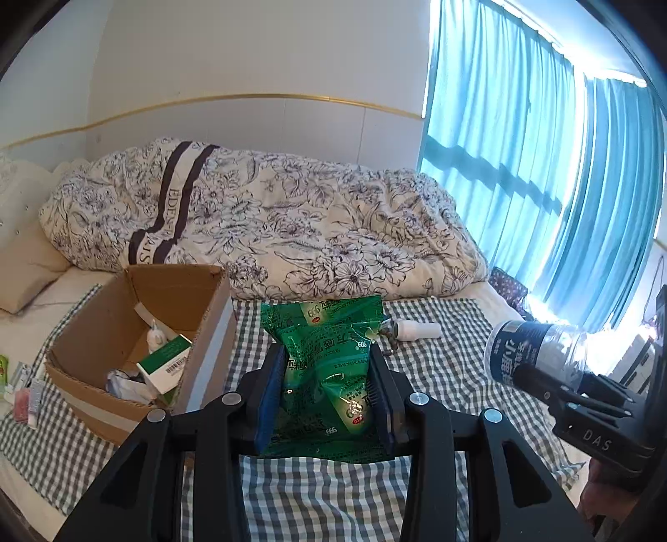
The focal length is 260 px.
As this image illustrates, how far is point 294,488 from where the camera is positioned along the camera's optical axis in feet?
0.78

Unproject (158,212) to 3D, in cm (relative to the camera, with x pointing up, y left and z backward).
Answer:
(24.5, 55.2, -70.7)

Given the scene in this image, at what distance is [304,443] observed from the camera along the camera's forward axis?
93 mm

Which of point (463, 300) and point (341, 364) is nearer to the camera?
point (341, 364)

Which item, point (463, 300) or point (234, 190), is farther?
point (234, 190)

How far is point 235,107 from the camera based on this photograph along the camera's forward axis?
100.7 cm

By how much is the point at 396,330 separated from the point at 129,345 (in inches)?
21.07

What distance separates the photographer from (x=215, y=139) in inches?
42.50

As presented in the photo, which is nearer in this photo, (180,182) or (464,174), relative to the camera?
(180,182)

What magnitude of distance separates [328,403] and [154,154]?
0.99m

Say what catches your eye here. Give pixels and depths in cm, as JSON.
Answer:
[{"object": "green packet", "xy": [323, 367], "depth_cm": 10.0}, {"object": "white bottle", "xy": [417, 330], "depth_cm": 49.1}, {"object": "checked cloth", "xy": [438, 375], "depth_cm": 42.3}, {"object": "cardboard box", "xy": [138, 341], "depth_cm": 41.1}]

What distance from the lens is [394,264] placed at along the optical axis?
61.6 centimetres

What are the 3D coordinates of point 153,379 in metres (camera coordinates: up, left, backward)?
(-0.121, 0.221, -0.266)

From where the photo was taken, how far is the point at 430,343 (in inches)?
19.29

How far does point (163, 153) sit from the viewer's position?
0.69 metres

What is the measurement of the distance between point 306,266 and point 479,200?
1445 mm

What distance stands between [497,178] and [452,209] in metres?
0.90

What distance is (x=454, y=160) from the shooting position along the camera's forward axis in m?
1.29
